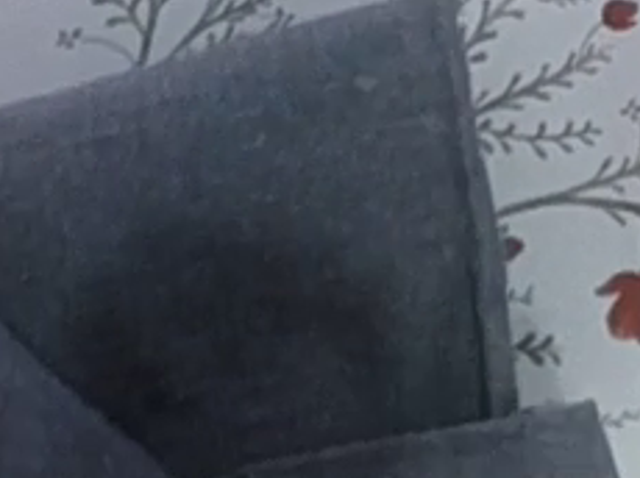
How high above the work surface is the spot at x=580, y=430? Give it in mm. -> 17
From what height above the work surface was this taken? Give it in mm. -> 130
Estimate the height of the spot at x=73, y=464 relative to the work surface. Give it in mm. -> 27
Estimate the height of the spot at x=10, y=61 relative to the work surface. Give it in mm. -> 0
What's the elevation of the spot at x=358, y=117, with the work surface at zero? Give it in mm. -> 15
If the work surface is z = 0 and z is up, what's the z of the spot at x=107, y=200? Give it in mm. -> 17
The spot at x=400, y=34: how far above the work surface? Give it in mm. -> 16
